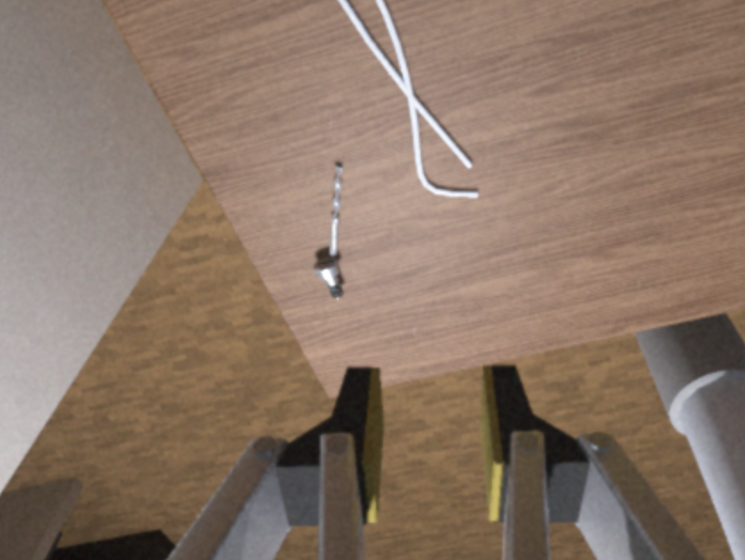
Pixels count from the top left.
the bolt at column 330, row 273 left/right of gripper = left
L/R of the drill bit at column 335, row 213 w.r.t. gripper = left
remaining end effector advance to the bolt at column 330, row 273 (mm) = 270
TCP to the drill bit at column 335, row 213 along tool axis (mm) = 282
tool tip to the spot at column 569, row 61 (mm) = 299
